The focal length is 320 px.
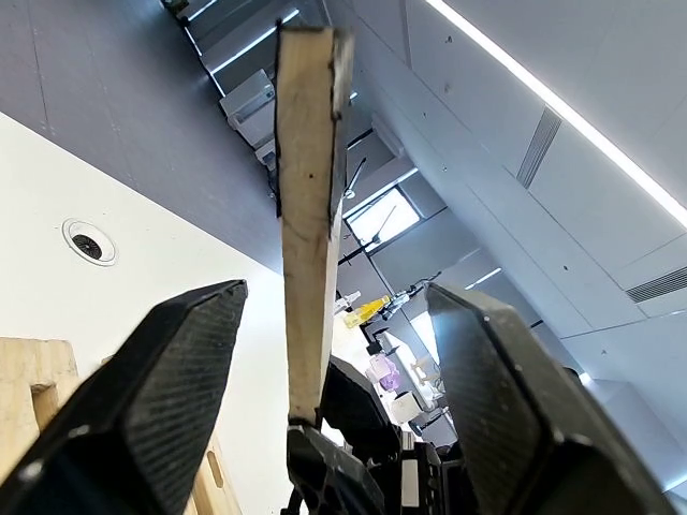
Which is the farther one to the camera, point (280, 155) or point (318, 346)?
point (318, 346)

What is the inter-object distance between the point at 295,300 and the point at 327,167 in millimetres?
38

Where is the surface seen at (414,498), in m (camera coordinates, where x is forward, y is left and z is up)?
(0.148, -0.033, -0.102)

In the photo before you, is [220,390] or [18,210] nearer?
[220,390]

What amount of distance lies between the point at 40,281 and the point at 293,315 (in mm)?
286

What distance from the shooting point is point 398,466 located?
6.47 inches

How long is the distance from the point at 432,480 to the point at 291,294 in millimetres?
133

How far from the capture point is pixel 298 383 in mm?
106

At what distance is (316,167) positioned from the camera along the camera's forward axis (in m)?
0.072

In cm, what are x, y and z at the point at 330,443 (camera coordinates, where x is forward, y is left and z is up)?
(11.6, 0.5, -6.1)

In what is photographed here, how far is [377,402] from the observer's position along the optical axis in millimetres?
176

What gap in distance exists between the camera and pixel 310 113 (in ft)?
0.218

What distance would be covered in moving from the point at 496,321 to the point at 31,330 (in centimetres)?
31.0

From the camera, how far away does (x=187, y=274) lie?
46.6 cm

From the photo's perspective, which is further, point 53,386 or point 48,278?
point 48,278

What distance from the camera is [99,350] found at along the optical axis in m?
0.276

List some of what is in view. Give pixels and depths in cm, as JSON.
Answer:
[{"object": "leg", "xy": [312, 216], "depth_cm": 7.8}]

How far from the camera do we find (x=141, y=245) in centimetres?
41.0
